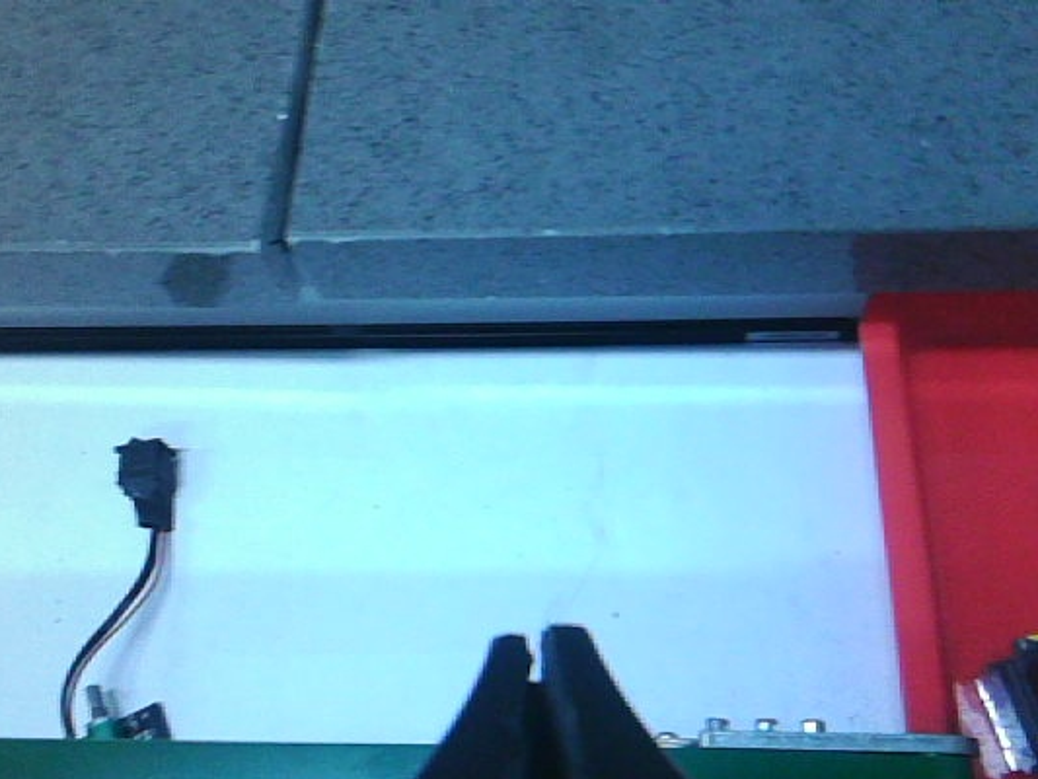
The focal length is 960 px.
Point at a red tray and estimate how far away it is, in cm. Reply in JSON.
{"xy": [1015, 400], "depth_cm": 38.4}
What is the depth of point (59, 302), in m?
0.384
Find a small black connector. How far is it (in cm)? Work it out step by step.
Position in the image: (145, 462)
Endpoints: (146, 441), (146, 526)
Span in pixels = 526 - 441 = 85 px
Physical span ≈ 3.6 cm
Distance from the camera = focal length × physical span / span in pixels = 960 × 3.6 / 85 = 40.7 cm
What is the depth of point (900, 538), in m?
0.338
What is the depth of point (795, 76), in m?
0.346
